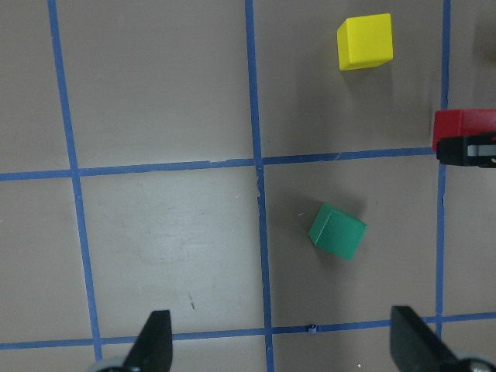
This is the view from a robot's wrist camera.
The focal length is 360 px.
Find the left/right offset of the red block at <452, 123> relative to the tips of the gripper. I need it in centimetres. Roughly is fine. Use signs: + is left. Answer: -21
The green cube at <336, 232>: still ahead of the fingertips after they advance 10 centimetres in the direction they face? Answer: Yes.
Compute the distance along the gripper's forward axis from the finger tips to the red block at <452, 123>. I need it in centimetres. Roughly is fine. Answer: 24
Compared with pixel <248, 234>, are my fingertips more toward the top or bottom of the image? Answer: Bottom.
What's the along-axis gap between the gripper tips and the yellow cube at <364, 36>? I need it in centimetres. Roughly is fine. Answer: 26
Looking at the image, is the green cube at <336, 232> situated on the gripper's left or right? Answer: right
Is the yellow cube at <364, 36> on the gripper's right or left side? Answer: right
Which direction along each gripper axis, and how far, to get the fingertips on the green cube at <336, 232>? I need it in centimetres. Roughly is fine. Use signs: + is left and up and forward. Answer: (-9, -3, 27)
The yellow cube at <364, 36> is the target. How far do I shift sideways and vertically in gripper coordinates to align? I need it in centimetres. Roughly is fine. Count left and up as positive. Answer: (-12, 20)
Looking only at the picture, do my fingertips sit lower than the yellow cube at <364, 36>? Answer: Yes.
